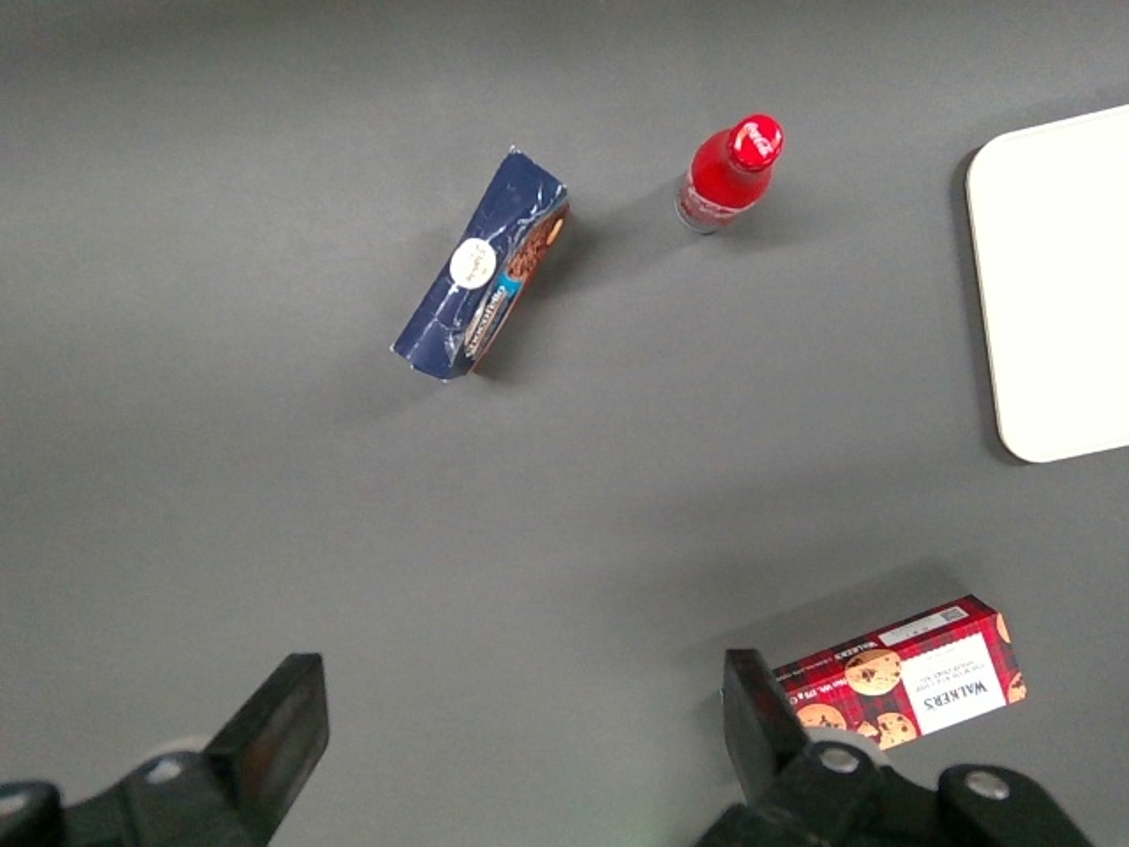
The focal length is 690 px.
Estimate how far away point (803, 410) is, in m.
0.569
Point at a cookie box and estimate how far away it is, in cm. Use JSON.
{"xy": [507, 239], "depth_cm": 45.8}
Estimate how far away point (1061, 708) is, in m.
0.601
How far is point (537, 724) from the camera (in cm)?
62.0
